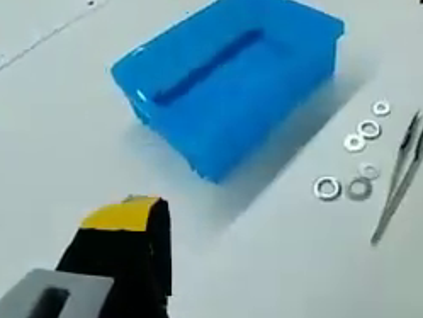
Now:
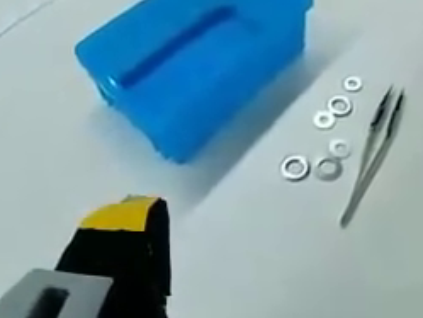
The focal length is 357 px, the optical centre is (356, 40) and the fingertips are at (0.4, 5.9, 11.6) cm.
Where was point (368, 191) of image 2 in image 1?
[397, 212]
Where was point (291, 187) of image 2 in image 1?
[323, 207]
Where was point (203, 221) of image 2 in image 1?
[235, 239]
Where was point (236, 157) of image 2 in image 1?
[270, 177]
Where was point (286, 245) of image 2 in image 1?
[317, 263]
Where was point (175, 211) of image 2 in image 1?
[209, 229]
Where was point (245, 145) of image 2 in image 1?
[278, 166]
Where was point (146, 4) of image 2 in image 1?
[181, 27]
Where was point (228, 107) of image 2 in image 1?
[261, 129]
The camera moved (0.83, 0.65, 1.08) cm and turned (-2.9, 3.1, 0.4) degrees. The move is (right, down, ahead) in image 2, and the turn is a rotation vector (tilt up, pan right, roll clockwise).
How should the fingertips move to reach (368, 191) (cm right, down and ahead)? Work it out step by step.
Match in image 1: (397, 212)
Lens distortion: too large to triangulate
Estimated depth ≈ 21.4 cm
Right of the camera ≈ 0.8 cm
Down from the camera ≈ 9.7 cm
Offset = (right, down, depth) - fingertips = (0.8, 9.7, 21.4) - (0.4, 5.9, 11.6) = (0.4, 3.8, 9.8) cm
Between the fingers? no
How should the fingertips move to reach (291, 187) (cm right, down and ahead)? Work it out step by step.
Match in image 1: (323, 207)
Lens distortion: too large to triangulate
Estimated depth ≈ 21.1 cm
Right of the camera ≈ -4.1 cm
Down from the camera ≈ 9.4 cm
Offset = (right, down, depth) - fingertips = (-4.1, 9.4, 21.1) - (0.4, 5.9, 11.6) = (-4.5, 3.5, 9.5) cm
Between the fingers? no
